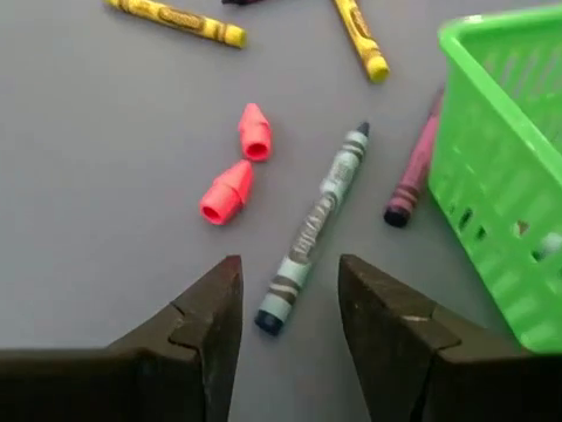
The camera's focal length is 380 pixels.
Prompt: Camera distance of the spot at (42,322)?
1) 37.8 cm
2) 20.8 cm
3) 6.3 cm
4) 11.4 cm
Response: 4)

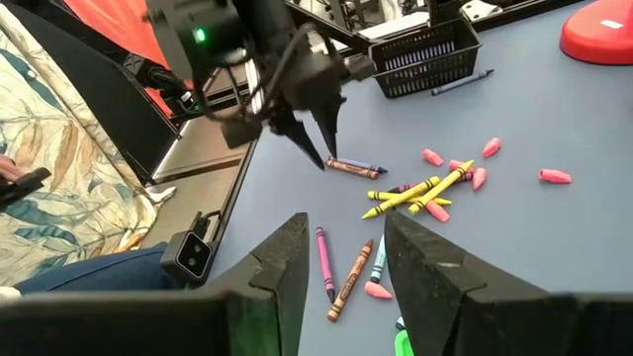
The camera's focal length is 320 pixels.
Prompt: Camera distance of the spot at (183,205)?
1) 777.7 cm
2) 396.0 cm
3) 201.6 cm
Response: 3)

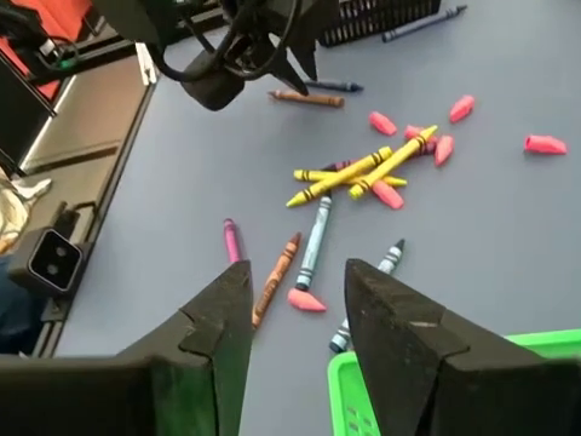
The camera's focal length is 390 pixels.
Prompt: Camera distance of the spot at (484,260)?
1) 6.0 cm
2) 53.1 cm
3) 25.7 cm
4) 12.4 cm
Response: 3)

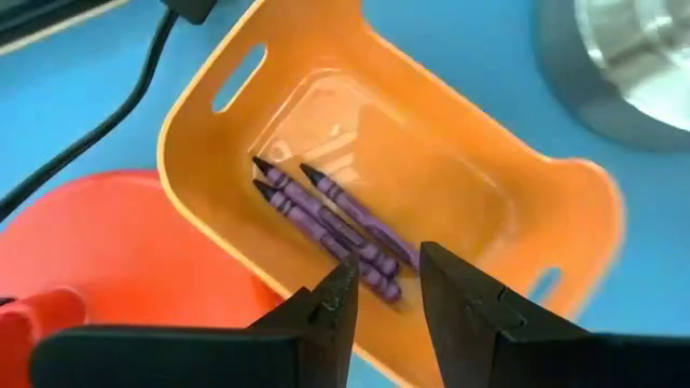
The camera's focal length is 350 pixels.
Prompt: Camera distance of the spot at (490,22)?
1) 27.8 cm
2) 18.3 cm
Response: 2)

